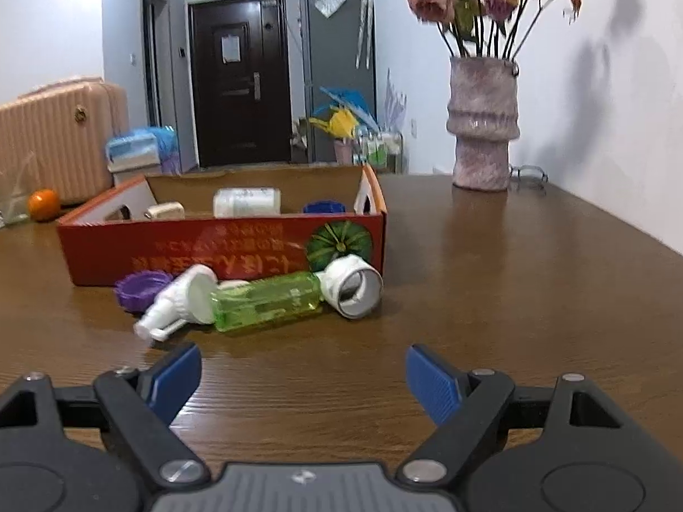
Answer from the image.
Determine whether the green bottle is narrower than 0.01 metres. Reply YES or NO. NO
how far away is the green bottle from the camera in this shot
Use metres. 0.315 metres
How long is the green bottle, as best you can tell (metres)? 0.085 metres
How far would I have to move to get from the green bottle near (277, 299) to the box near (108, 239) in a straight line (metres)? 0.185 metres
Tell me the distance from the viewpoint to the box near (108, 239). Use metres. 0.369 metres
